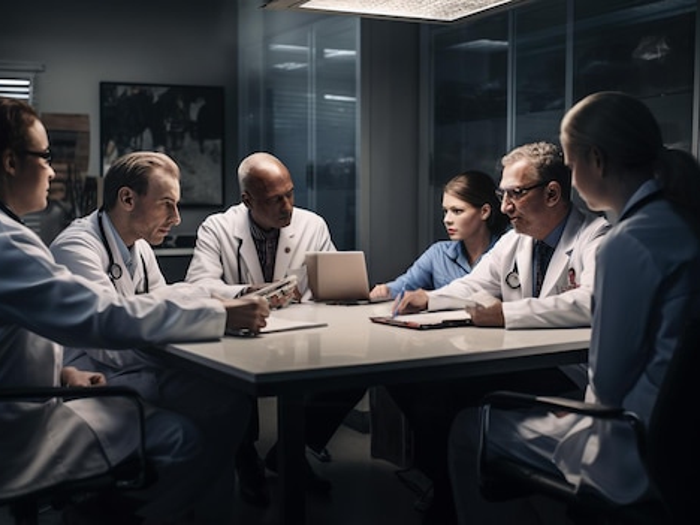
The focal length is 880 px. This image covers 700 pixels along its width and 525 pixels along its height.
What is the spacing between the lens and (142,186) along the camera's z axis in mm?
2814

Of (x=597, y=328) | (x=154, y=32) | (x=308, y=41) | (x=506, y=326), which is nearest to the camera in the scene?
(x=597, y=328)

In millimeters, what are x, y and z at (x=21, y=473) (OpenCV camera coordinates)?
(-704, 452, 1875)

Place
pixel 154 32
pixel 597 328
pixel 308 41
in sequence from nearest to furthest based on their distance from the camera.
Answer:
1. pixel 597 328
2. pixel 308 41
3. pixel 154 32

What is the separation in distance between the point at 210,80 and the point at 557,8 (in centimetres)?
352

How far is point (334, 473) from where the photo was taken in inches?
142

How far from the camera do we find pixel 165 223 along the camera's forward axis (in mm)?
2901

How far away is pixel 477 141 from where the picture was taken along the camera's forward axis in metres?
5.07

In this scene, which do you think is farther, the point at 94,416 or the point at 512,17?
the point at 512,17

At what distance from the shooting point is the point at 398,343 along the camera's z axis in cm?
222

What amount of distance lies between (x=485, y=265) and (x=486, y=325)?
72cm

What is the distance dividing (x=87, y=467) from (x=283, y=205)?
1767mm

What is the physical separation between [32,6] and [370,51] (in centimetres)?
306

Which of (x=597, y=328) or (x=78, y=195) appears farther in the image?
(x=78, y=195)

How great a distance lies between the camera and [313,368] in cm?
184

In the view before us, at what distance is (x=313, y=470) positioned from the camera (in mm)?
3572

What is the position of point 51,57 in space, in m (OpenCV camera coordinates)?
(-2.29, -1.57, 6.71)

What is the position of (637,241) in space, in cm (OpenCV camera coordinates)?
(57, -4, 177)

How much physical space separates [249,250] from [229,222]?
15cm

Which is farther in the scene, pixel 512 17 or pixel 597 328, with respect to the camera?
pixel 512 17

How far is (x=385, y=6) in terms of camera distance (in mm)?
2799

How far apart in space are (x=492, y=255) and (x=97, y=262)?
1379mm

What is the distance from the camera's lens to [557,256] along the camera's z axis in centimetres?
283
